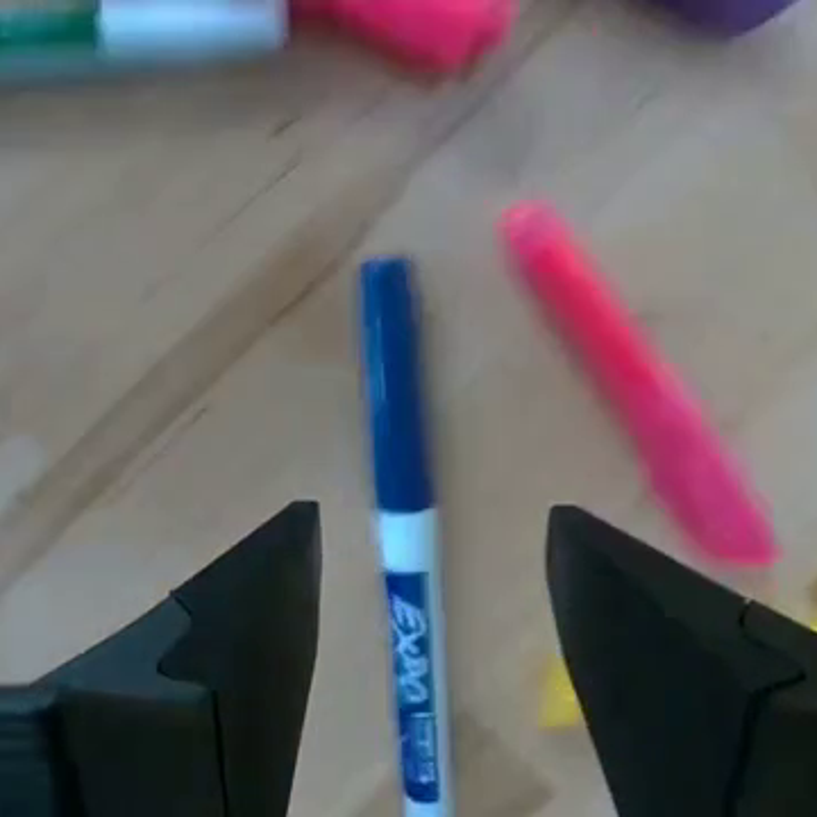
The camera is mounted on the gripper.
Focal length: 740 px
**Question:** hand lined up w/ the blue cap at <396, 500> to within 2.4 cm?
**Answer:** yep

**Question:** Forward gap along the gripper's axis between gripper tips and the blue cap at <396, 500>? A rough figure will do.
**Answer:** 3 cm

